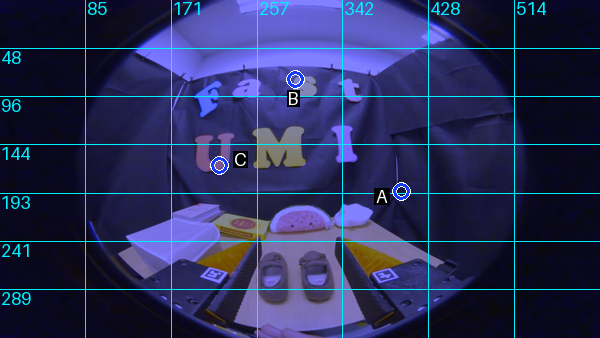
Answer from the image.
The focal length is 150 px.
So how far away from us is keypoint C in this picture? The camera is 988 mm from keypoint C.
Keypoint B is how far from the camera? The depth is 1085 mm.
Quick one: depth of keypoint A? About 1008 mm from the camera.
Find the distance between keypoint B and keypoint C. The distance is about 1035 mm.
